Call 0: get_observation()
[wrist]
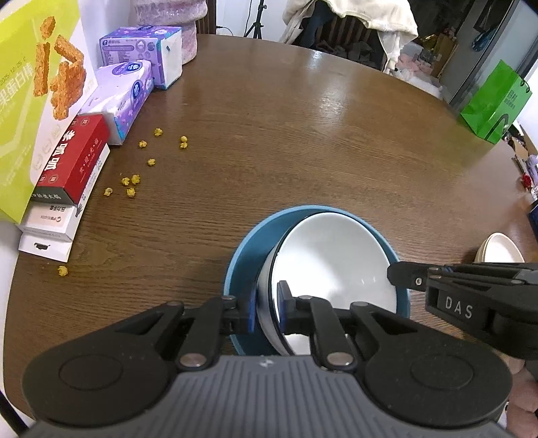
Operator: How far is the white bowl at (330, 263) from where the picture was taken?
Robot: approximately 18.1 cm
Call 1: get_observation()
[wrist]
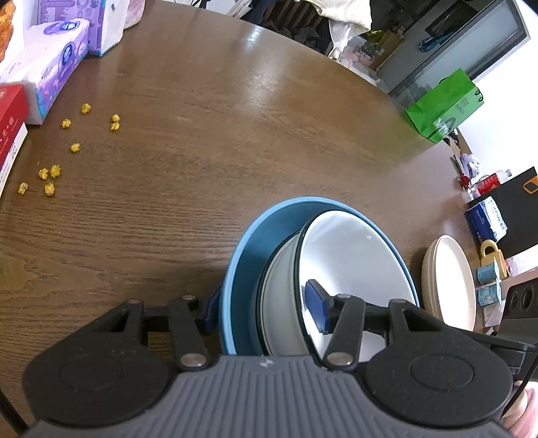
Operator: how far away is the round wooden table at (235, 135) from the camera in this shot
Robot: approximately 27.5 cm
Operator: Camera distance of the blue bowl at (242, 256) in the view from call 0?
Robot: approximately 17.6 cm
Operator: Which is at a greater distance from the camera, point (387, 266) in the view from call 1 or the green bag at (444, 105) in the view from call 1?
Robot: the green bag at (444, 105) in the view from call 1
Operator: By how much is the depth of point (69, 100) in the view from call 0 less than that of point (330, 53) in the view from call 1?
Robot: 94.2 cm
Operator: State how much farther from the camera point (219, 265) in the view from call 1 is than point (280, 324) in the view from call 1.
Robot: approximately 10.0 cm
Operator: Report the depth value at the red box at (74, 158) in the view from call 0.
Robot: approximately 19.8 cm
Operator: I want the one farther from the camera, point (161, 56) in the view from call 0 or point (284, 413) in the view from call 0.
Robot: point (161, 56) in the view from call 0
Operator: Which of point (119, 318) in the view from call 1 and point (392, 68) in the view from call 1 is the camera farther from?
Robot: point (392, 68) in the view from call 1
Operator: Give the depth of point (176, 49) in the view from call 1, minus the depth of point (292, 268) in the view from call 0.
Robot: 12.3 cm
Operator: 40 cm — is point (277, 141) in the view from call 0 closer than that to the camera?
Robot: yes
